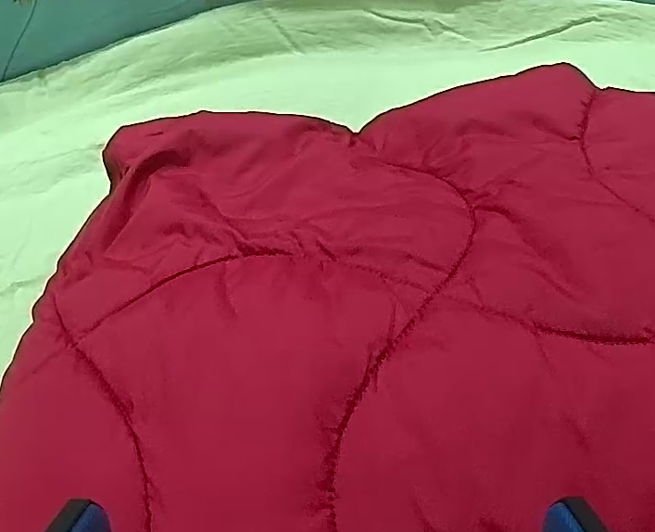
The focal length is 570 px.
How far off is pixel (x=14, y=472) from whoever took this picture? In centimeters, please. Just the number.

16.7

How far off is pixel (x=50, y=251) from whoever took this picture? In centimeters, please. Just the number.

36.0

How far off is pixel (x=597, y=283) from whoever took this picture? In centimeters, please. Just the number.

18.0

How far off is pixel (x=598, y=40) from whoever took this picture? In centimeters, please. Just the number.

50.8

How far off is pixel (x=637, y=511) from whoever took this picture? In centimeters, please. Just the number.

13.0

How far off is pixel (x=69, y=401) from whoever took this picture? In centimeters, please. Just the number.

18.2

